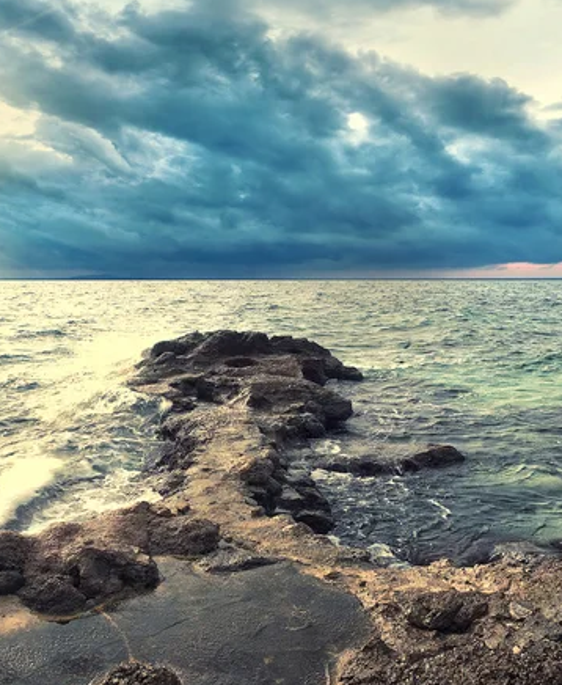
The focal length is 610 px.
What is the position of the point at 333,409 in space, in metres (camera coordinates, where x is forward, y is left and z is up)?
(19.81, -1.66, -2.14)

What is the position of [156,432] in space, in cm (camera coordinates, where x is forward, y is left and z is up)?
(1864, 386, -278)

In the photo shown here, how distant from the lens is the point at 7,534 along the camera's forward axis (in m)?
7.93

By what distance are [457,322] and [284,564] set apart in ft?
167

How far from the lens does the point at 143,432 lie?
18.7 meters

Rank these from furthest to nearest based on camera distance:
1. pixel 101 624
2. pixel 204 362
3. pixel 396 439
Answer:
pixel 204 362 > pixel 396 439 > pixel 101 624

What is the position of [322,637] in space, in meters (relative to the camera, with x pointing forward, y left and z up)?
(6.40, -0.41, -2.99)

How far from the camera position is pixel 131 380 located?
24524 mm

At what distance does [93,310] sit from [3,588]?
234 feet

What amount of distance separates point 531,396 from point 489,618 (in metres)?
18.7

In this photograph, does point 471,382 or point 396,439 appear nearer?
point 396,439

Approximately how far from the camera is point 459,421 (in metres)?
19.8

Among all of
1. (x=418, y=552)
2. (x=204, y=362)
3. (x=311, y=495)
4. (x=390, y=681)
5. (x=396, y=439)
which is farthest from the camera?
(x=204, y=362)

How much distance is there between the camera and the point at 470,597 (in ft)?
22.8

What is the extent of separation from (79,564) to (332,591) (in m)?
3.05

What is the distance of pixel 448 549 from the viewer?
10522 mm

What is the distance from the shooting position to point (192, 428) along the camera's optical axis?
16675 mm

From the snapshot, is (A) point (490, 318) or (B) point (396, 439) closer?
(B) point (396, 439)

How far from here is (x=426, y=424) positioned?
19.3 meters

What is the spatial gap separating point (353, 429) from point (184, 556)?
11.1m

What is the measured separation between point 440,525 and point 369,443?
5700 mm

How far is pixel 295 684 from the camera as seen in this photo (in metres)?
5.59
